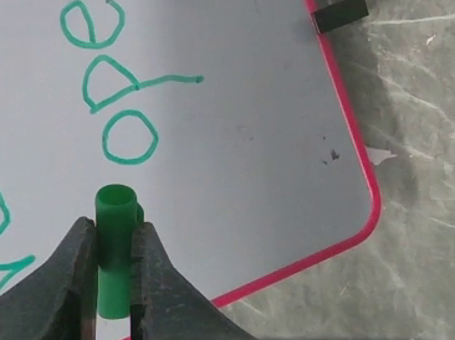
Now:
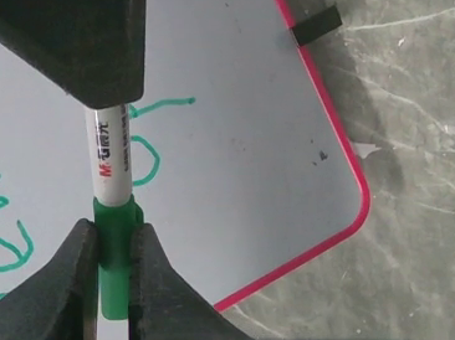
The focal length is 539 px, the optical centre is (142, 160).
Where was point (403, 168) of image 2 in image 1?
[418, 178]
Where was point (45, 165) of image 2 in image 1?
[33, 131]
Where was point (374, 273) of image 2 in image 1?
[376, 292]
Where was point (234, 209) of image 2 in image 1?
[234, 202]
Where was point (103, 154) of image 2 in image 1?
moved
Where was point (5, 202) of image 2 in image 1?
out of view
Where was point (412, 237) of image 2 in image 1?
[421, 255]
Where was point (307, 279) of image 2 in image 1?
[302, 293]
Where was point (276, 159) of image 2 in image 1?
[284, 153]
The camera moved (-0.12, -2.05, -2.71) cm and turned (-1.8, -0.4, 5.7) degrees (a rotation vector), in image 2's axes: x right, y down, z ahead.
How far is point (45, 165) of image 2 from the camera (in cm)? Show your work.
Same point in image 1: (33, 131)
Lens distortion: small
With the camera's turn undone = (33, 131) rotated by (1.8, 0.4, -5.7) degrees = (34, 125)
Parallax in y = 125 − 165 = -40 px
Pixels from centre = 125 − 160 = -35 px
Depth = (focal length × move down − pixels from centre × move ahead) ÷ parallax = (539 × (-2.05) − (-35) × (-2.71)) ÷ (-40) = (-1104.95 − 94.85) ÷ (-40) = -1199.8 ÷ (-40) = 30.0 cm
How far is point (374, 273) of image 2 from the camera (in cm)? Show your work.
Same point in image 1: (376, 292)
Lens distortion: small
With the camera's turn undone = (376, 292) rotated by (1.8, 0.4, -5.7) degrees = (390, 251)
Parallax in y = 251 − 273 = -22 px
Pixels from centre = 251 − 160 = 91 px
Depth = (focal length × move down − pixels from centre × move ahead) ÷ parallax = (539 × (-2.05) − 91 × (-2.71)) ÷ (-22) = (-1104.95 − (-246.61)) ÷ (-22) = -858.34 ÷ (-22) = 39.0 cm
